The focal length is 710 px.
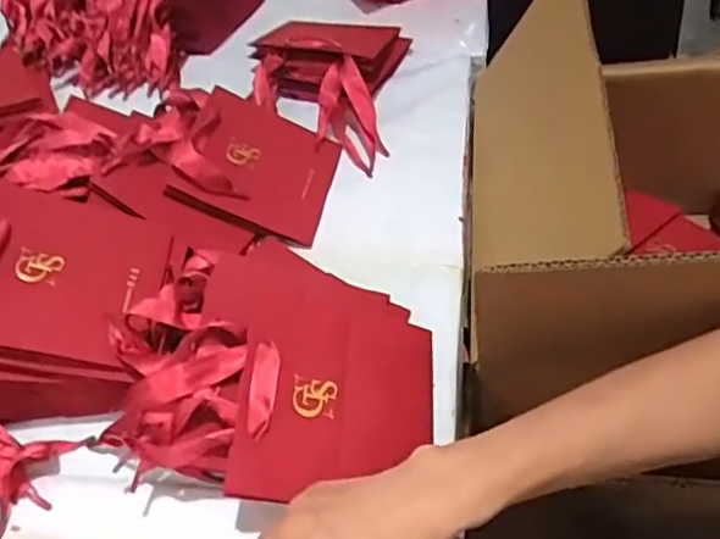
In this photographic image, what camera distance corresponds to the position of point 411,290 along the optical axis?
0.590m

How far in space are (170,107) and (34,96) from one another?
8.83 inches

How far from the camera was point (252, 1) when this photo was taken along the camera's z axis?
917mm

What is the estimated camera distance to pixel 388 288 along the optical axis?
0.595 metres

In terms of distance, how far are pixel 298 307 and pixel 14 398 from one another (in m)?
0.216

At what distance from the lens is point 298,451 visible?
1.502 ft

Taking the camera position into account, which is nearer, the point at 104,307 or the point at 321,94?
the point at 104,307

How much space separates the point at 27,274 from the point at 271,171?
9.32 inches

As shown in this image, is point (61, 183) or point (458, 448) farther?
point (61, 183)

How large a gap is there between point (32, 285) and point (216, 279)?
0.132 metres

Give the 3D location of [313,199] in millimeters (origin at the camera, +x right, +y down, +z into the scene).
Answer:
(-44, -66, 659)

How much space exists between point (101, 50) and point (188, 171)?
31.6cm

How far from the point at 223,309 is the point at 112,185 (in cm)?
18.2

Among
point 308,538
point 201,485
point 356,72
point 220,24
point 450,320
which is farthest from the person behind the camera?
point 220,24

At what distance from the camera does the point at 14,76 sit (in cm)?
81.3

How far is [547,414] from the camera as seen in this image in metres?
0.400

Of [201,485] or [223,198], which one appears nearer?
[201,485]

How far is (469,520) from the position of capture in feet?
1.256

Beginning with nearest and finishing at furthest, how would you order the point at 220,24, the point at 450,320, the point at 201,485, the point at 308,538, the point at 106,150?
the point at 308,538
the point at 201,485
the point at 450,320
the point at 106,150
the point at 220,24

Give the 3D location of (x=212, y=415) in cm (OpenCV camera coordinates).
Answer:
(-9.8, 9.7, 46.9)

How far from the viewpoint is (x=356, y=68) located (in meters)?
0.721

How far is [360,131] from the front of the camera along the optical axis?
2.368ft

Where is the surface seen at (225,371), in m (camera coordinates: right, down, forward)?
(-0.092, 0.069, 0.479)
